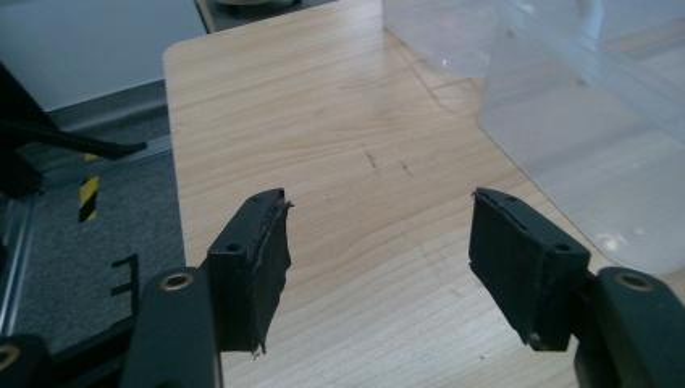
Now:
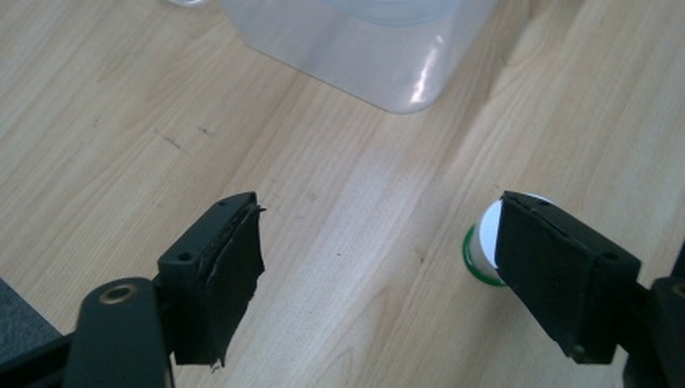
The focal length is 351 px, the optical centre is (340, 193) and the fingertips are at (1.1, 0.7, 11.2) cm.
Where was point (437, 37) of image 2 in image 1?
out of view
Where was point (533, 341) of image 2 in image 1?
out of view
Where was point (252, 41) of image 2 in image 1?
[486, 124]
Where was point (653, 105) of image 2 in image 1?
out of view
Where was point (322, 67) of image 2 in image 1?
[544, 177]
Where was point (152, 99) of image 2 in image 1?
[374, 121]
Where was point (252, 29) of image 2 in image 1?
[492, 116]
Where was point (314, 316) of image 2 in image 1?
out of view
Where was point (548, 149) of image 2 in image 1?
out of view
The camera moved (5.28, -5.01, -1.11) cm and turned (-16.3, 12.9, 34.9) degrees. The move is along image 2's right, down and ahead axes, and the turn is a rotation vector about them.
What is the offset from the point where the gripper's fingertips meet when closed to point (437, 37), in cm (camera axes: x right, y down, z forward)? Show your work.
Match in image 1: out of view, so can't triangulate
Depth ≈ 17.5 cm
Right of the camera = (x − centre x) × depth / focal length = (437 − 340) × 17.5 / 351 = 4.8 cm
Down from the camera = (y − centre y) × depth / focal length = (37 − 193) × 17.5 / 351 = -7.8 cm
Offset = (right, down, depth) − fingertips = (4.8, -7.8, 17.5) − (1.1, 0.7, 11.2) = (3.7, -8.5, 6.3) cm
Between the fingers? no
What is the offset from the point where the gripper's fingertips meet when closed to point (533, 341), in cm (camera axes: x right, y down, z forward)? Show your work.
Match in image 1: out of view, so can't triangulate
Depth ≈ 18.6 cm
Right of the camera ≈ 10.3 cm
Down from the camera ≈ 8.0 cm
Offset = (right, down, depth) − fingertips = (10.3, 8.0, 18.6) − (1.1, 0.7, 11.2) = (9.2, 7.3, 7.4) cm
Between the fingers? no
